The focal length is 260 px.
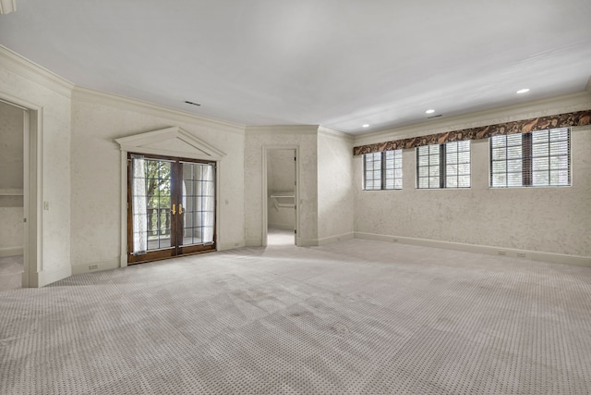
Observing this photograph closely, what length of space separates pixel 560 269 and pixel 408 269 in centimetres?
252

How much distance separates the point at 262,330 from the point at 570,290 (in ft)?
13.3

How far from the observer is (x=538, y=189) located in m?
5.02

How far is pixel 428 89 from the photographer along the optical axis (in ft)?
14.2

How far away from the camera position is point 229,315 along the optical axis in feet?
9.12

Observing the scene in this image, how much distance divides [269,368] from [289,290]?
61.6 inches

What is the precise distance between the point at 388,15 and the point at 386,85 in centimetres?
178

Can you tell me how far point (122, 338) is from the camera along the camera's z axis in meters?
2.35

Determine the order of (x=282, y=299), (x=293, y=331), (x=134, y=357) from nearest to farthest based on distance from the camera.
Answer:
(x=134, y=357) → (x=293, y=331) → (x=282, y=299)

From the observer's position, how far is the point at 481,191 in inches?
223

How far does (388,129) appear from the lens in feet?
23.2

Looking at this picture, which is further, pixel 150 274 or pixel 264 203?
pixel 264 203

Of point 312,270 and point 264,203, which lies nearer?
point 312,270

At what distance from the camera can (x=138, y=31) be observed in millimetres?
2740

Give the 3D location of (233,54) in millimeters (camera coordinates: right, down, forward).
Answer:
(-763, -1752, 3193)

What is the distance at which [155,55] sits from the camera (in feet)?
10.6

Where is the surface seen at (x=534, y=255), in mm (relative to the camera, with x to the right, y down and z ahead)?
(4621, 1126, 5051)

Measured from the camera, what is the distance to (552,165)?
497 cm

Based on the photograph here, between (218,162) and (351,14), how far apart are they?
14.2ft

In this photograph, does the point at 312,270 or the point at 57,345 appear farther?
the point at 312,270

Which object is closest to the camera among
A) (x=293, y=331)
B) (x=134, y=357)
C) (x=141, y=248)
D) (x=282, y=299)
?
(x=134, y=357)

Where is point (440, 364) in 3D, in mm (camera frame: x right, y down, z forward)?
(1100, 1265, 1986)

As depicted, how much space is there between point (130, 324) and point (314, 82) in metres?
3.88
